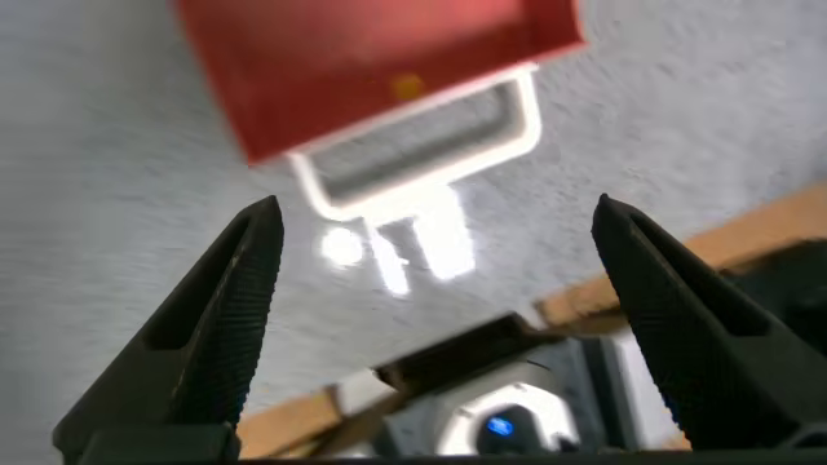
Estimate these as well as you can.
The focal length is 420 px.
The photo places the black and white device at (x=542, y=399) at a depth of 16 inches.
